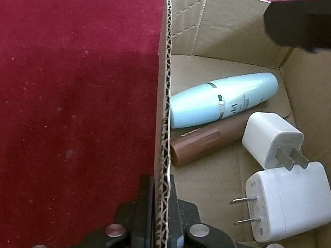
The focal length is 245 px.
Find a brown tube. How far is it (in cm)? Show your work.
Position in the image: (206, 141)
Edge pixels: (207, 126), (217, 151)
Apparent span = √((217 - 207)² + (151 - 126)²) = 27 px
True span ≈ 1.7 cm
Distance = focal length × true span / apparent span = 245 × 1.7 / 27 = 15.4 cm
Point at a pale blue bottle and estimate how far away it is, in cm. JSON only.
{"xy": [222, 99], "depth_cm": 14.8}
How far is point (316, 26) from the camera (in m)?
0.066
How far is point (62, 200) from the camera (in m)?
0.137
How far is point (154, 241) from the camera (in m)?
0.077
